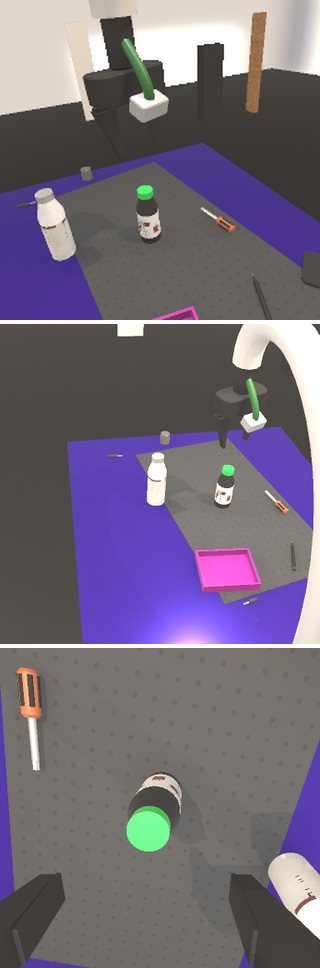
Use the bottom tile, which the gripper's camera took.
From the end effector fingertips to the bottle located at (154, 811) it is 0.090 m.
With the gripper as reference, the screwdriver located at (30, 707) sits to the left.
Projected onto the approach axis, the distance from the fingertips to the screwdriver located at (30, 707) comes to 0.193 m.
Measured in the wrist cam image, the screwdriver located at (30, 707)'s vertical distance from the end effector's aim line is 0.071 m up.
